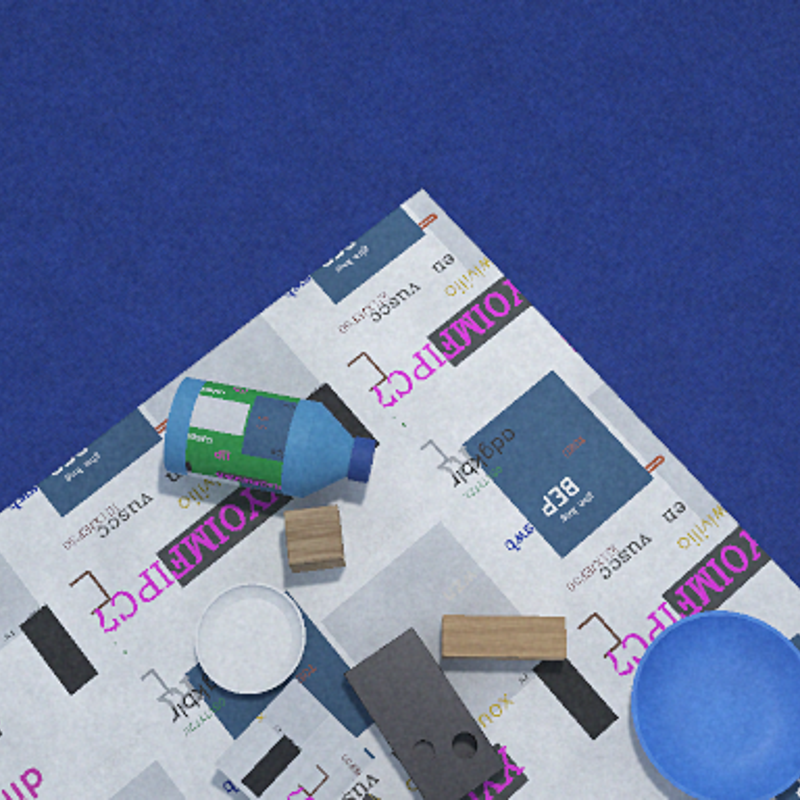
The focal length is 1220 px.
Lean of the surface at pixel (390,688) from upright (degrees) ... 90°
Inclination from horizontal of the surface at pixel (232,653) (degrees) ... 0°
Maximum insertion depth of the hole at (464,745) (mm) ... 15mm
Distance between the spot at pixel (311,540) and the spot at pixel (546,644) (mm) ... 169mm
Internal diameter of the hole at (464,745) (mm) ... 17mm
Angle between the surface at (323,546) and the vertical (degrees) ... 89°
